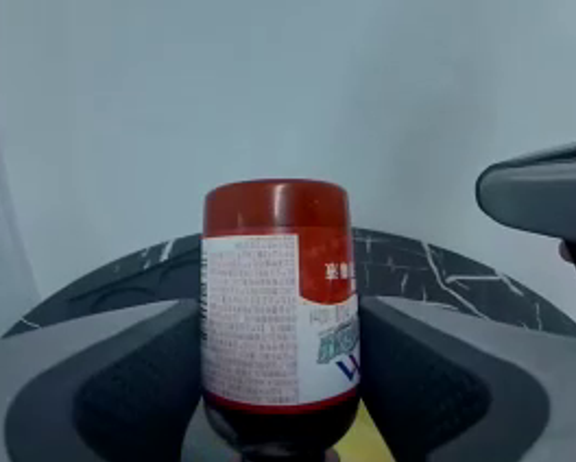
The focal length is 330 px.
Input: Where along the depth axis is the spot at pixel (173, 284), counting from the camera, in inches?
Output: Depth: 16 in.
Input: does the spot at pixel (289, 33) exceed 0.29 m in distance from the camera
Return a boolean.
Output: true
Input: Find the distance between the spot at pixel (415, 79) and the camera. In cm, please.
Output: About 58 cm from the camera.
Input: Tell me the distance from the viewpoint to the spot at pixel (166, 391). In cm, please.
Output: 10 cm.
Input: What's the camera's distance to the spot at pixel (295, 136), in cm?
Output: 68 cm from the camera.
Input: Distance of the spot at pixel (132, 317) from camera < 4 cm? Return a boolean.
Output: false
